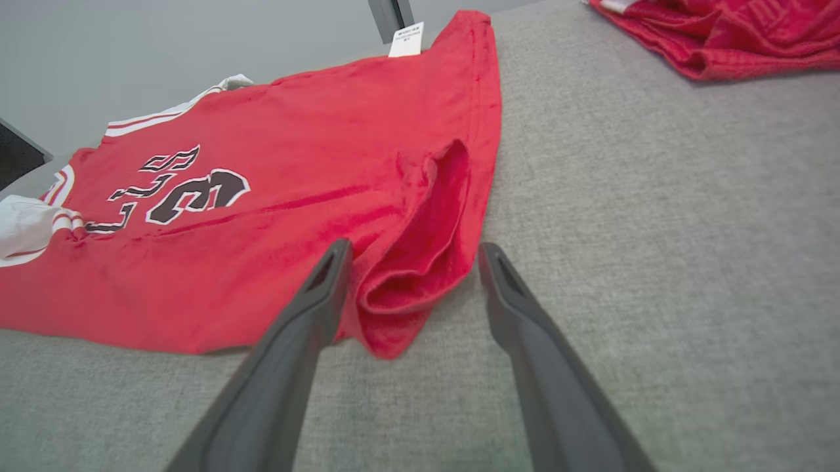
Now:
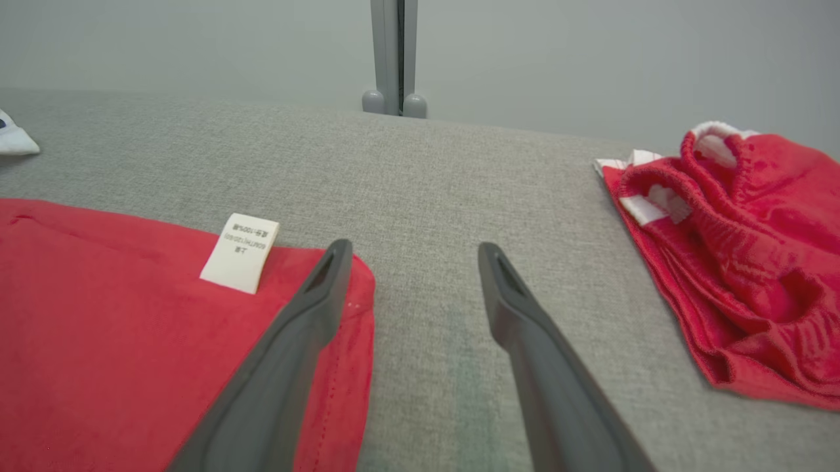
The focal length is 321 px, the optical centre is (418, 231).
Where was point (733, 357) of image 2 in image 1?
[706, 50]
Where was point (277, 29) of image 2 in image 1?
[290, 28]
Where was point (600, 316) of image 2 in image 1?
[597, 75]
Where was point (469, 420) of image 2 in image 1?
[507, 149]
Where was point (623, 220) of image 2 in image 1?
[609, 20]
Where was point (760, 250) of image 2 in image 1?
out of view
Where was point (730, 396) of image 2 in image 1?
[717, 85]
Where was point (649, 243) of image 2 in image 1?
[631, 22]
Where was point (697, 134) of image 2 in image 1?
out of view
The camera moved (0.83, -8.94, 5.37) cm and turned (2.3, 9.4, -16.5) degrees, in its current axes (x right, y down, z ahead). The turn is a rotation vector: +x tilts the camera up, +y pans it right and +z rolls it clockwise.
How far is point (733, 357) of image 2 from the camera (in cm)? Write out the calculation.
In image 1: (706, 50)
Lens distortion: too large to triangulate
Estimated depth ~ 11.5 cm
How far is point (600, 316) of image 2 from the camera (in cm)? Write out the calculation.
In image 1: (597, 75)
Lens distortion: small
With the camera's turn undone = (597, 75) rotated by (-2.3, -9.4, 16.5) degrees = (562, 147)
Disparity in y = 147 - 316 = -169 px
Pixels from centre = 147 - 231 = -84 px
Depth = (focal length * move down - pixels from centre * move ahead) / disparity = (321 * (-8.94) - (-84) * 5.37) / (-169) = (-2869.74 - (-451.08)) / (-169) = -2418.66 / (-169) = 14.3 cm
